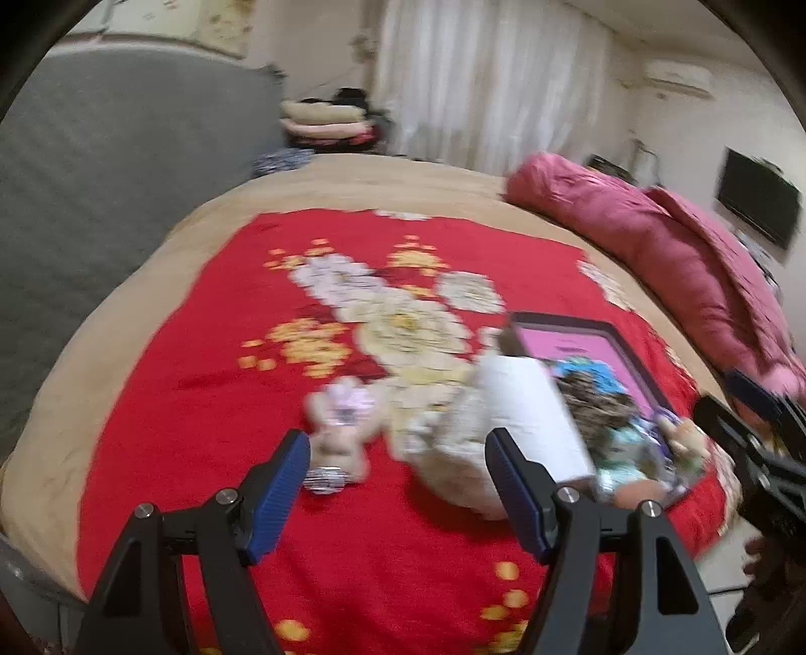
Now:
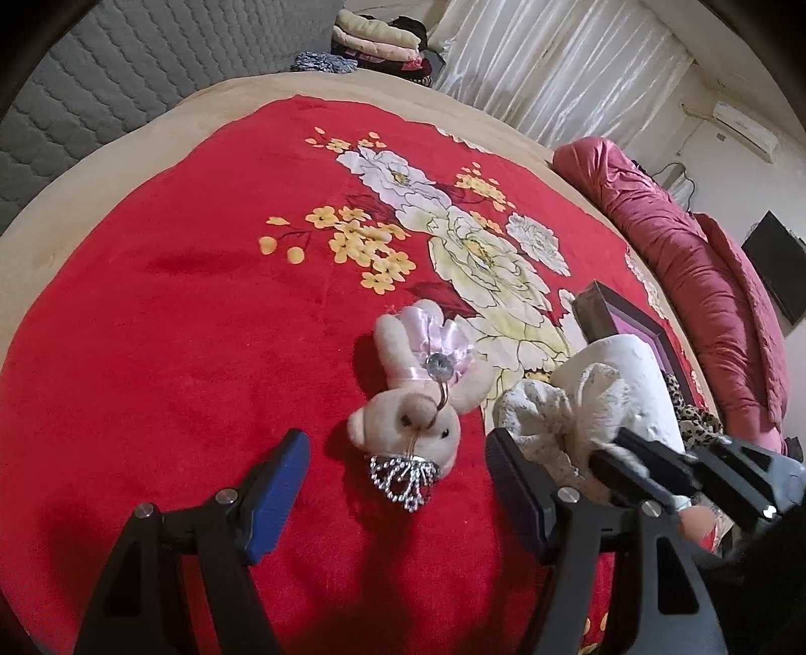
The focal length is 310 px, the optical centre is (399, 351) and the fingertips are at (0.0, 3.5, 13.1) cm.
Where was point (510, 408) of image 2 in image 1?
[411, 435]
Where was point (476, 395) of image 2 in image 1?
[371, 429]
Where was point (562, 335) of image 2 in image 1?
[475, 368]
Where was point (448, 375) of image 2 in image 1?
[351, 420]
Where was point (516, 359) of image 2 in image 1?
[423, 399]
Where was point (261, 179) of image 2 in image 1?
[237, 311]
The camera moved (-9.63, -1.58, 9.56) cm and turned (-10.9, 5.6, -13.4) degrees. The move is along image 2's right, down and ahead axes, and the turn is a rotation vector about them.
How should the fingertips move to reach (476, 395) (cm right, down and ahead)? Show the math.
Same point in image 1: (371, 429)
Lens distortion: small
With the camera's turn undone = (371, 429) rotated by (10.9, -5.6, 13.4) degrees = (331, 358)
Disparity in x = 331 - 476 = -145 px
Pixels from centre = 331 - 399 = -68 px
Depth = (focal length * move right - pixels from centre * move ahead) / disparity = (310 * (-9.63) - (-68) * 9.56) / (-145) = (-2985.3 - (-650.08)) / (-145) = -2335.22 / (-145) = 16.1 cm
Right of the camera ≈ 4.1 cm
Down from the camera ≈ 2.4 cm
Offset = (right, down, depth) - fingertips = (4.1, 2.4, 16.1) - (0.0, 3.5, 13.1) = (4.1, -1.1, 3.0) cm
Would the fingertips close on that exact spot? no
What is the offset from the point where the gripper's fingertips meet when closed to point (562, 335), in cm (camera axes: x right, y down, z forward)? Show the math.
Same point in image 1: (475, 368)
Lens distortion: too large to triangulate
Estimated depth ≈ 25.8 cm
Right of the camera ≈ 15.0 cm
Down from the camera ≈ -1.5 cm
Offset = (right, down, depth) - fingertips = (15.0, -1.5, 25.8) - (0.0, 3.5, 13.1) = (15.0, -5.0, 12.7) cm
Would the fingertips close on that exact spot? no
